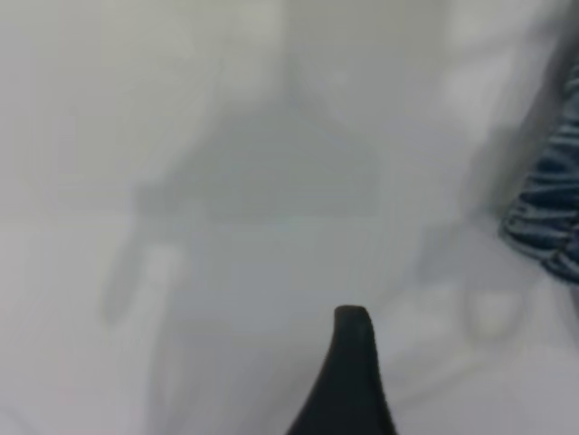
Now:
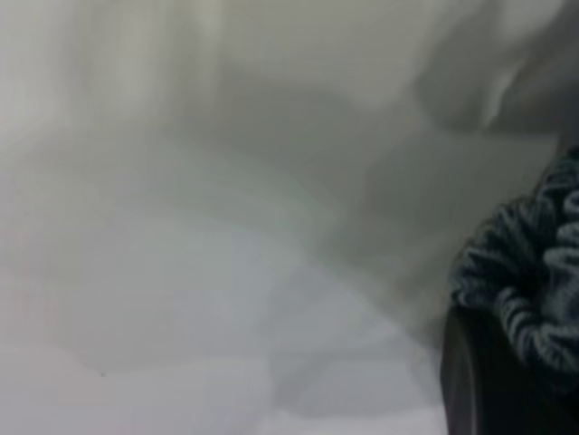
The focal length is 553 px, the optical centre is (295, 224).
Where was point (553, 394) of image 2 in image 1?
on the gripper
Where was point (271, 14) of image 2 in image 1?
[352, 22]
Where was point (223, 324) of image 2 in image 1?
[334, 230]
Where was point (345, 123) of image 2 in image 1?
[404, 85]
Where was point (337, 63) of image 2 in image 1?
[395, 47]
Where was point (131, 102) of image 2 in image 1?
[272, 86]
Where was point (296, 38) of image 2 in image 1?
[368, 35]
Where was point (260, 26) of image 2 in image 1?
[345, 30]
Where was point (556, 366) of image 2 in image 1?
on the gripper
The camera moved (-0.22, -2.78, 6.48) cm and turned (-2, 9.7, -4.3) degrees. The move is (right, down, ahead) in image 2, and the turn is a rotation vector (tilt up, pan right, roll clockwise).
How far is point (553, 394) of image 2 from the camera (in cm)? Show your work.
In image 1: it moves with the camera, so can't triangulate
Depth by eye ≈ 9.3 cm
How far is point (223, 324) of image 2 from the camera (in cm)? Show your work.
In image 1: (334, 230)
Lens distortion: small
With the camera's turn undone = (334, 230) rotated by (2, -9.7, 4.3) degrees = (240, 210)
Shift in y = 210 - 324 = -114 px
Pixels from centre = 210 - 224 = -14 px
Depth = (focal length × move down - pixels from centre × move ahead) / shift = (553 × (-2.78) - (-14) × 6.48) / (-114) = (-1537.34 - (-90.72)) / (-114) = -1446.62 / (-114) = 12.7 cm
